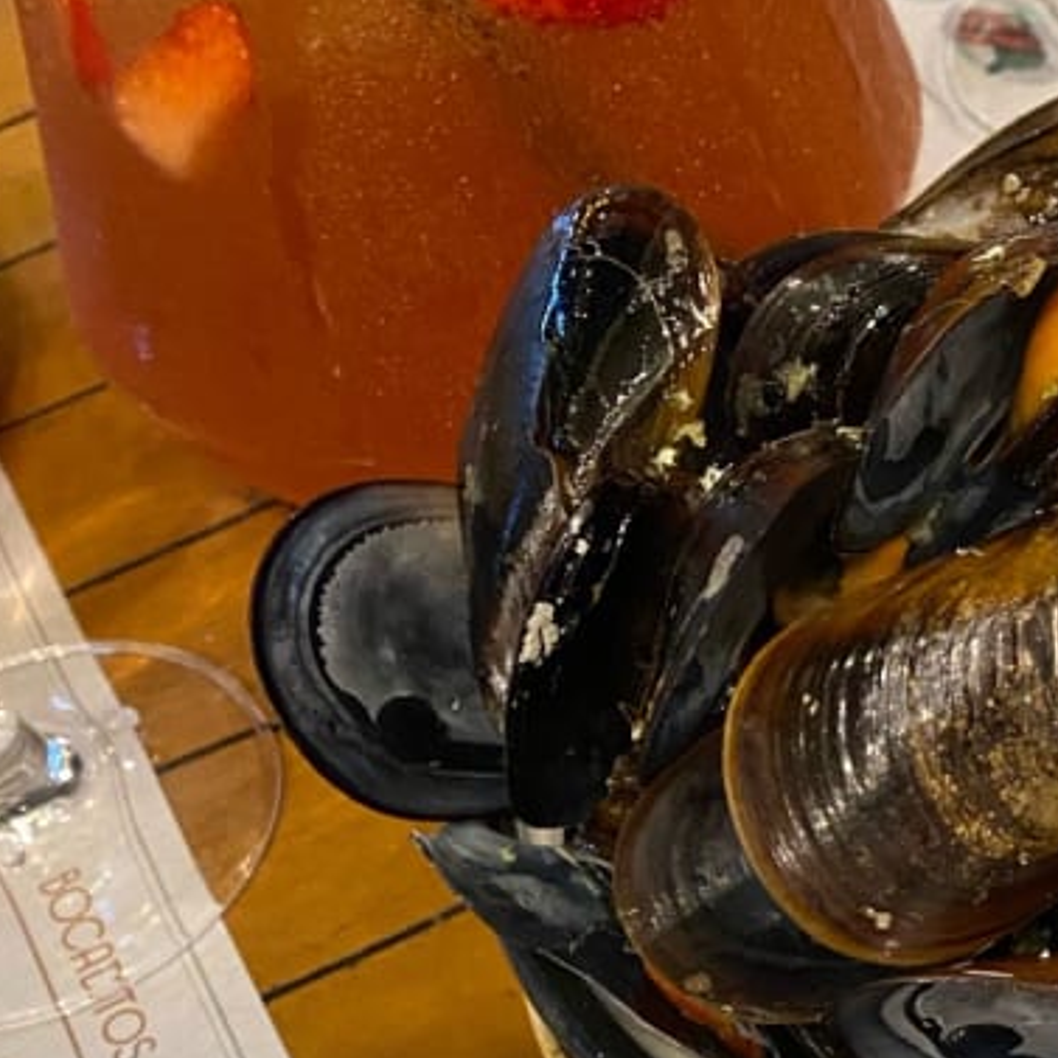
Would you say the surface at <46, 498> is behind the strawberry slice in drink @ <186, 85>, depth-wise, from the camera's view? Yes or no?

Yes.

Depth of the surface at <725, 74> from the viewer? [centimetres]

About 45.5 cm.

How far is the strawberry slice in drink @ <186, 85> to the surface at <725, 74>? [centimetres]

About 7.3 cm.

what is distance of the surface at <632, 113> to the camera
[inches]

About 17.7 in.

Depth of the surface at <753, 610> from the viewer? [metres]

About 0.360 m.

